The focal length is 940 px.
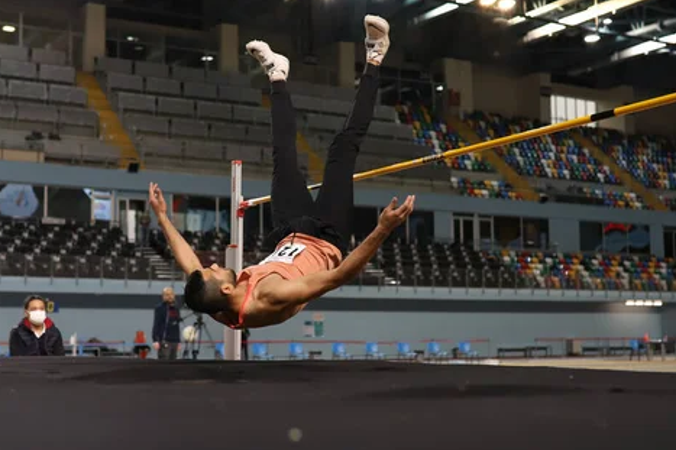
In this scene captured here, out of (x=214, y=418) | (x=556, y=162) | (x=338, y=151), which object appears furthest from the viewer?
(x=556, y=162)

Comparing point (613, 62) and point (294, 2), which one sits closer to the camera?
point (294, 2)

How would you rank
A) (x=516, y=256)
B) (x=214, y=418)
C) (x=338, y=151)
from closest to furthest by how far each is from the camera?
1. (x=214, y=418)
2. (x=338, y=151)
3. (x=516, y=256)

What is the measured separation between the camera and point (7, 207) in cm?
2252

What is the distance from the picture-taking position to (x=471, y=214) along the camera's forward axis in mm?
29130

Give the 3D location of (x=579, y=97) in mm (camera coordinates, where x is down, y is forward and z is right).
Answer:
(-5068, 37466, 9608)

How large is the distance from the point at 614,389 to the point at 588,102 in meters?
35.8

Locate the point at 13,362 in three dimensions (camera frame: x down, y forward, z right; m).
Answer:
(0.79, 5.37, -1.86)

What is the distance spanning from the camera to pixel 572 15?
1147 inches

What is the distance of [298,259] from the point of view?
4.51 m

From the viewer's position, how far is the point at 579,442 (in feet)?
7.04

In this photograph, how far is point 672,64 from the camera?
118 feet

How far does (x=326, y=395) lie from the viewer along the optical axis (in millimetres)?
3178

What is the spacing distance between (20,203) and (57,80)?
473 centimetres

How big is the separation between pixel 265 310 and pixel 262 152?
21570 mm

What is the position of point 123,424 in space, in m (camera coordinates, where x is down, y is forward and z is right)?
(0.51, 2.41, -0.55)

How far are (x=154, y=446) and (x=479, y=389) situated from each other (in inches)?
64.9

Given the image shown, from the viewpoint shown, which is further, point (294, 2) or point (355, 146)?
point (294, 2)

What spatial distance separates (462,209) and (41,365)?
78.8ft

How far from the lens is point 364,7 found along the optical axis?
29074 mm

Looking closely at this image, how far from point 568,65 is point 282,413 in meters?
34.8

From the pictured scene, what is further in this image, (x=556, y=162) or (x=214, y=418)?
(x=556, y=162)

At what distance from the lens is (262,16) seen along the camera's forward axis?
3023 cm
